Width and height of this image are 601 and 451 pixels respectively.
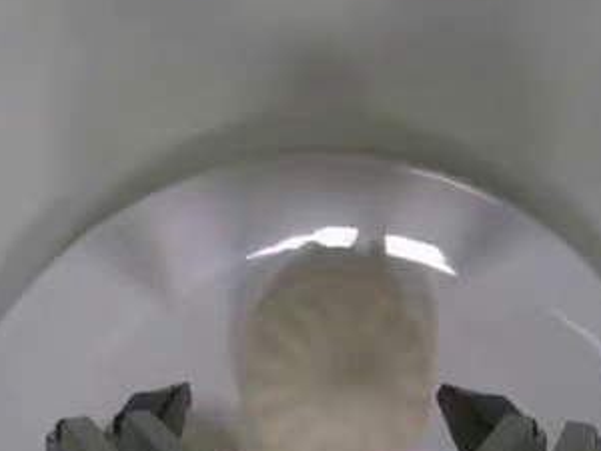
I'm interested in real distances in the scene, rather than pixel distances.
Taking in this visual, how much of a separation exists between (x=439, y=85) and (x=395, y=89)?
20 mm

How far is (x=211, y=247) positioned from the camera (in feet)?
0.843

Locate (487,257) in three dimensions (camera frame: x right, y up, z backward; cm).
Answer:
(7.9, -1.4, -27.9)

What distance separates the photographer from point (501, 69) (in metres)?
0.293

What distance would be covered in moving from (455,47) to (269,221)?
115 mm

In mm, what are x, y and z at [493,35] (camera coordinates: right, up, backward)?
(85, 84, -293)

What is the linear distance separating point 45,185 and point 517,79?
208mm

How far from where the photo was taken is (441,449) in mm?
281

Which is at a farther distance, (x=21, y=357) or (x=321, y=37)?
(x=321, y=37)

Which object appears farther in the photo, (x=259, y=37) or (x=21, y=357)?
(x=259, y=37)

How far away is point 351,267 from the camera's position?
0.272 m

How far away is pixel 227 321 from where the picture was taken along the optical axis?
26.5 cm

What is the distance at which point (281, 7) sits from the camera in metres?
0.281

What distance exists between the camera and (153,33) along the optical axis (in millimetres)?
274

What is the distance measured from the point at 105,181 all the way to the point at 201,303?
65 millimetres

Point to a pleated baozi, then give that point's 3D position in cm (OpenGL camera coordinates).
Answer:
(339, 355), at (1.6, -5.4, -27.4)

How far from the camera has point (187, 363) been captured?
0.865 ft
